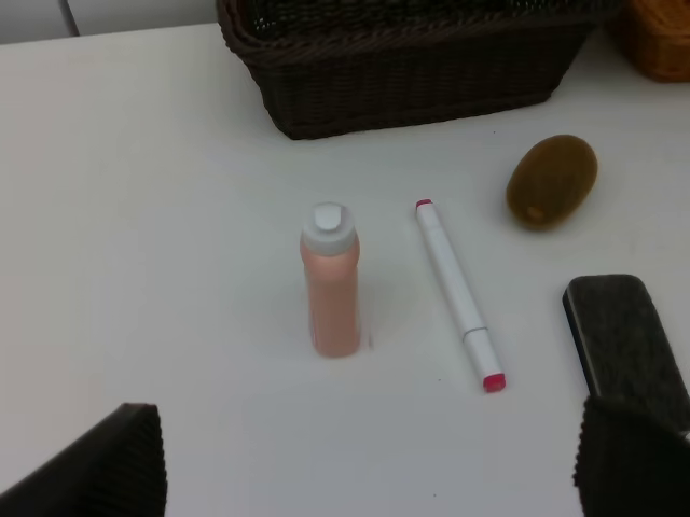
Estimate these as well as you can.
Suppose the robot spins its wrist half a turn around the camera's viewing axis. Would the pink bottle at [329, 247] then appear right or left of the brown kiwi at [552, 180]?
Answer:
Right
If I put my fingers on the left side of the brown kiwi at [552, 180], from the camera's view, are they between the brown kiwi at [552, 180] and the pink bottle at [329, 247]?
Answer:
Yes
If the gripper ignored the item closer to the image's top edge, which of the white marker at [468, 320] or the brown kiwi at [552, 180] would it pick?
Answer:
The white marker
When the gripper slides sideways to push the white marker at [468, 320], which side of the gripper leads, right or left, from the camera's view?
Answer:
Right
From the camera's perspective, if the gripper moves sideways to knock the white marker at [468, 320] aside, is the gripper side farthest from the white marker at [468, 320] its right or left?
Answer:
Left
